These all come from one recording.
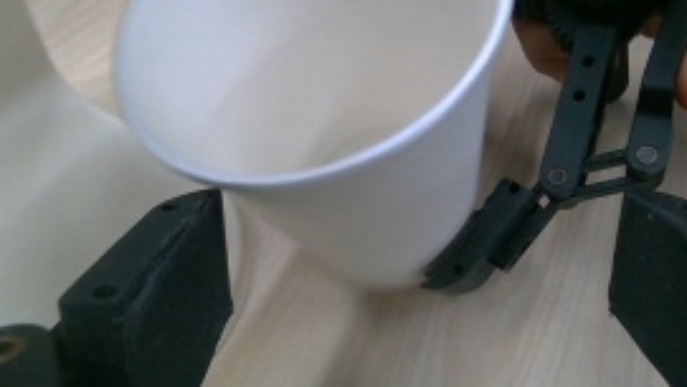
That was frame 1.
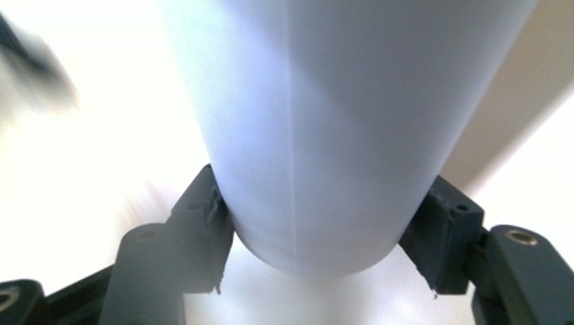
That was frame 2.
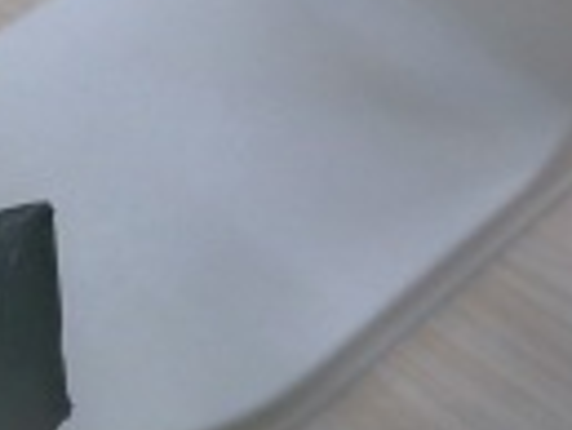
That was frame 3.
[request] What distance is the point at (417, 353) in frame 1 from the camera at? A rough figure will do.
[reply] 16cm
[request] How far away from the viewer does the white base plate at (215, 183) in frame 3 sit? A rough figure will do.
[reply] 17cm
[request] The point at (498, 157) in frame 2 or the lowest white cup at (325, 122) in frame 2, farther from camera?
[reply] The point at (498, 157) in frame 2
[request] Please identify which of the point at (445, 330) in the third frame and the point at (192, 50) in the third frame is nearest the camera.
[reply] The point at (445, 330) in the third frame
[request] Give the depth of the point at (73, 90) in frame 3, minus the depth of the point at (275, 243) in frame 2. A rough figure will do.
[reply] 11cm
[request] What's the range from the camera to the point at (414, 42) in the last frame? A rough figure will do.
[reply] 19cm
